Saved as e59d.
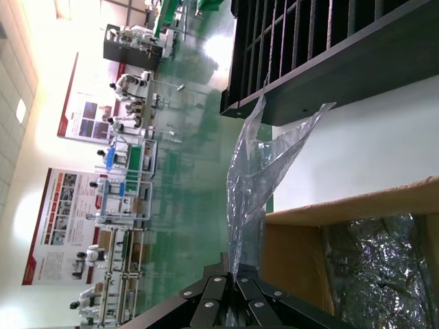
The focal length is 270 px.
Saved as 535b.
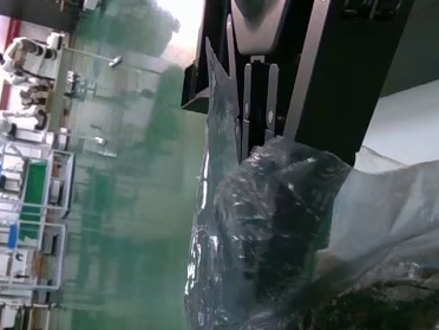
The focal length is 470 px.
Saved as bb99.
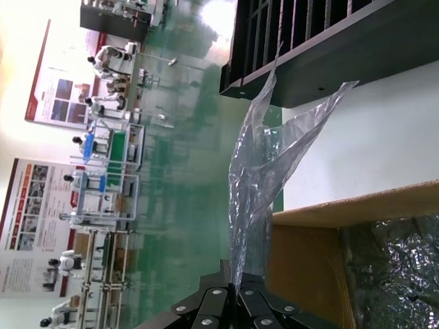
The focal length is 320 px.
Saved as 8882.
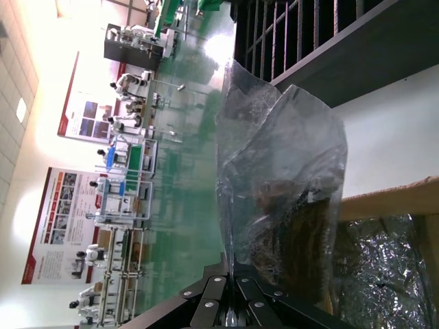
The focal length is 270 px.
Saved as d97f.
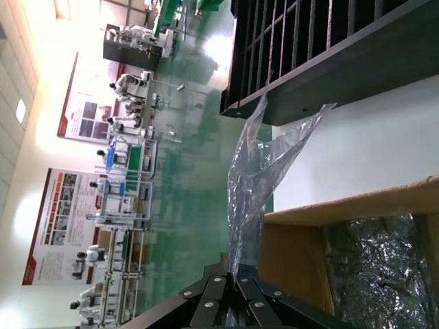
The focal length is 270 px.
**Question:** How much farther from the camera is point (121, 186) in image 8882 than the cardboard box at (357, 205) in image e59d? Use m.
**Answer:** 6.41 m.

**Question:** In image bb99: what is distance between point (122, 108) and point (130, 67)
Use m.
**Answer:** 0.68 m.

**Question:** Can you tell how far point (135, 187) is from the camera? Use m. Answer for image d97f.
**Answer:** 6.72 m.

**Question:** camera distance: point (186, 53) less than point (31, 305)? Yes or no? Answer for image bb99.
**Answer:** Yes.

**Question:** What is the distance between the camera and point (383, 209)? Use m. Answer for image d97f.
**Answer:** 0.31 m.

